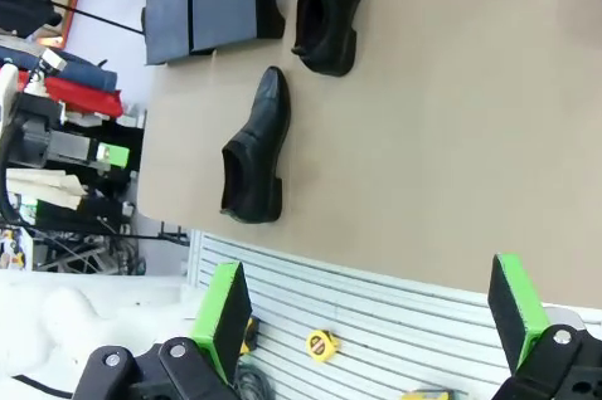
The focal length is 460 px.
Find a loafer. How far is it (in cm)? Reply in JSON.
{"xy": [253, 190], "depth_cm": 71.5}
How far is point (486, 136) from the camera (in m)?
0.562
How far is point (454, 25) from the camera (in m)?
0.615
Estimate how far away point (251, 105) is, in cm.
85.9
